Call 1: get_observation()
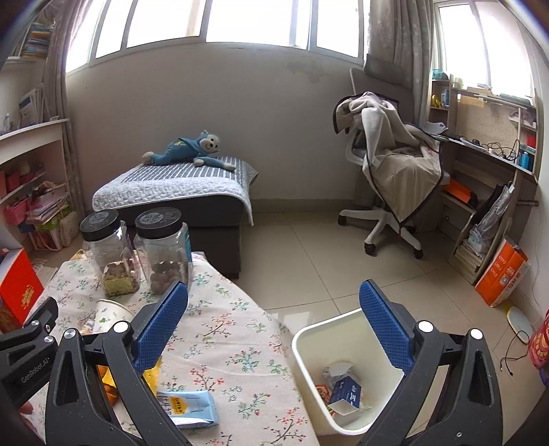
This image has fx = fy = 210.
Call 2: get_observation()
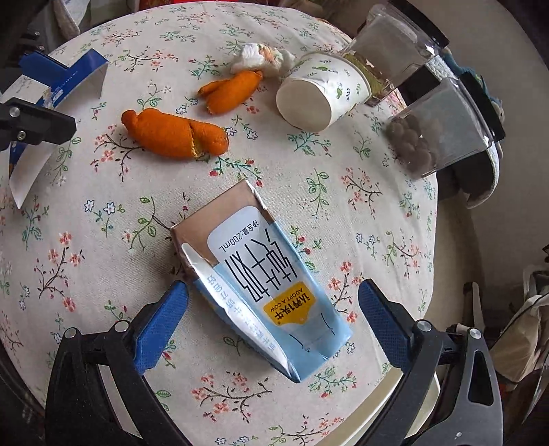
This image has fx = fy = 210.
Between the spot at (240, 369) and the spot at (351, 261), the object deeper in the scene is the spot at (351, 261).
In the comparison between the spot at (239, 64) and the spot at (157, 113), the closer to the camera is the spot at (157, 113).
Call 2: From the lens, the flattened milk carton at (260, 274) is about 11.5 centimeters away.
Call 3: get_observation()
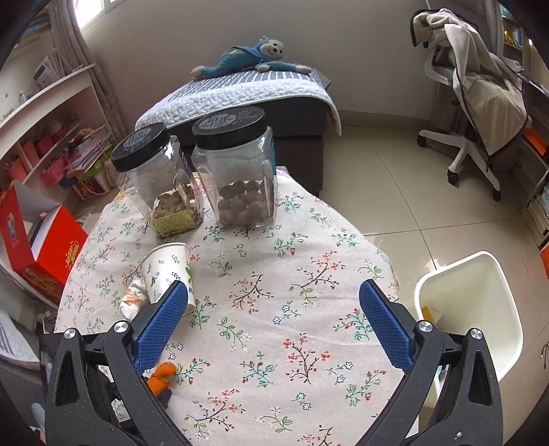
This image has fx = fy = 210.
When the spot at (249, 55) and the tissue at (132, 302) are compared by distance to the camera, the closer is the tissue at (132, 302).
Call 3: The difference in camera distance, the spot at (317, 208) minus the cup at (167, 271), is 12.2 centimeters.
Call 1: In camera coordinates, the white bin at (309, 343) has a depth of 35.5 centimeters.
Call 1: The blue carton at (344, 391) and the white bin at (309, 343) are 18.9 centimeters apart.
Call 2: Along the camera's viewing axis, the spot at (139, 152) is 12.9 centimeters out.
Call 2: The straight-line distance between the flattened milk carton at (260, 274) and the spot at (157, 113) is 13.1 centimeters.
